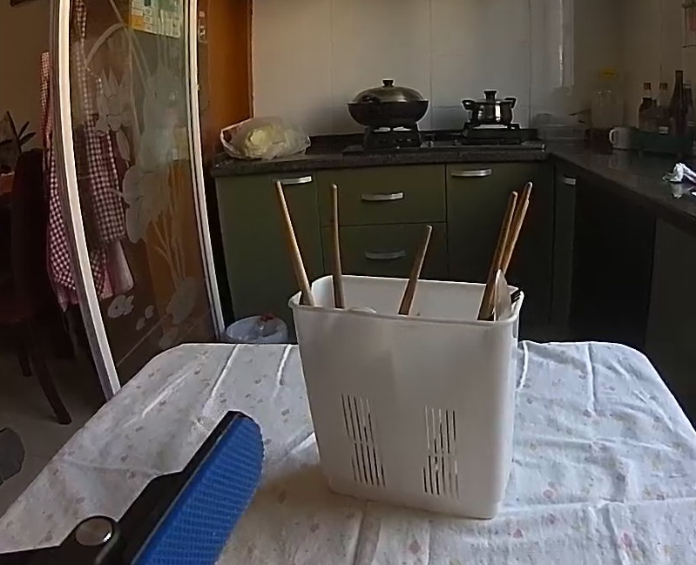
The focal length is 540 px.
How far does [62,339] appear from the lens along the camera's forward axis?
90.44 inches

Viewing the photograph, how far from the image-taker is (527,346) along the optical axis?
1.924 ft

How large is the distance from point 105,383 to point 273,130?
3.711 ft

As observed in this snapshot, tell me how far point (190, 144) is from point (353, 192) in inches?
24.78

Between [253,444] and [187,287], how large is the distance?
5.925ft

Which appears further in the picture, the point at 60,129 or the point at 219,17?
the point at 219,17

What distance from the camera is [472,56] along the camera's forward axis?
2.227 meters

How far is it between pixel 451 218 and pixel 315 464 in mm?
1604

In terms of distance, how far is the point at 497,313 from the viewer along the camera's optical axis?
32.9 centimetres

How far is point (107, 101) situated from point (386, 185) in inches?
40.54

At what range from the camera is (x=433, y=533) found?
1.118ft

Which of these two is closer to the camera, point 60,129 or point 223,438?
point 223,438

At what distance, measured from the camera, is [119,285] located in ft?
4.552

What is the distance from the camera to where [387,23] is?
2228 millimetres

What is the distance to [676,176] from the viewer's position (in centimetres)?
110.2

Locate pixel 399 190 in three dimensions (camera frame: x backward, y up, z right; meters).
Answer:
(-1.919, 0.333, 0.181)

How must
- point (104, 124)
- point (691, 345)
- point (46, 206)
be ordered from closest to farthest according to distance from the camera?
1. point (691, 345)
2. point (104, 124)
3. point (46, 206)

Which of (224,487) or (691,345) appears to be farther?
(691,345)

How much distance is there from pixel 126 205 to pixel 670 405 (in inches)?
55.43

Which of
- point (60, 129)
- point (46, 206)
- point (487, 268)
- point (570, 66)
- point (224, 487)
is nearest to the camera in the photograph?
point (224, 487)

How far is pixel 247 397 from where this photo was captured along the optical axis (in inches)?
21.60

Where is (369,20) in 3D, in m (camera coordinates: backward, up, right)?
(-2.230, 1.179, 0.052)

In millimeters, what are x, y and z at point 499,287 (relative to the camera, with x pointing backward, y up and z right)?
(-332, -3, 96)
